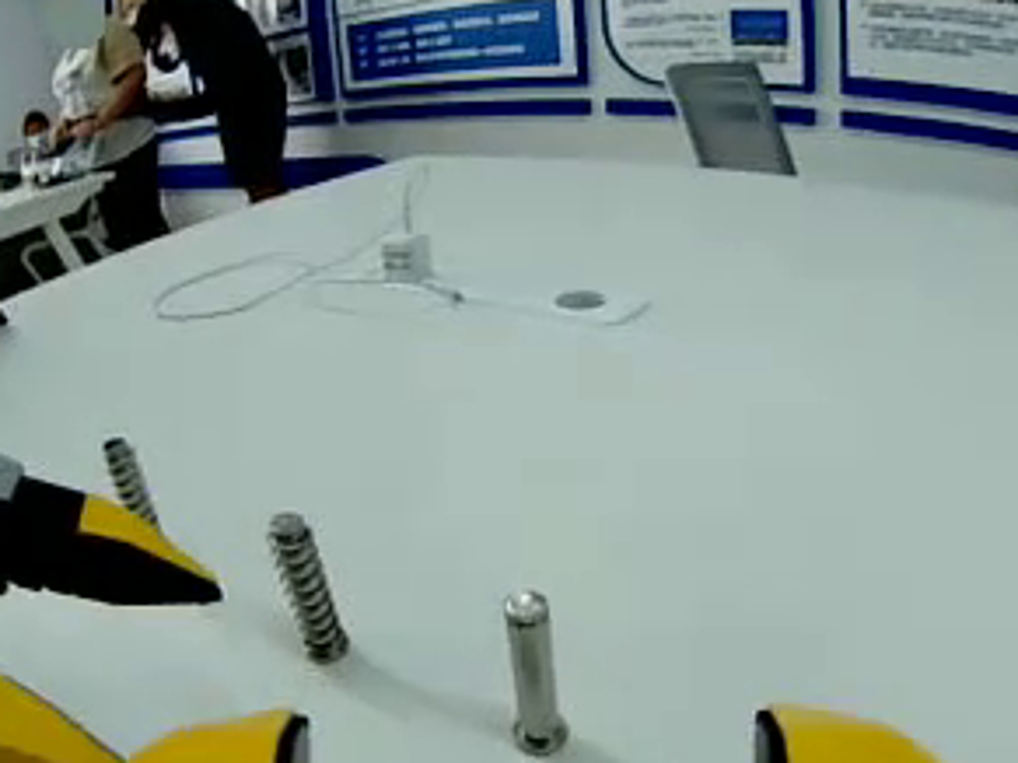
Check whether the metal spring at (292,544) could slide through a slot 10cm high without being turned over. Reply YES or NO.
YES
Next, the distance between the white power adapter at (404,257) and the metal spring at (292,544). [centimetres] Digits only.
41.6
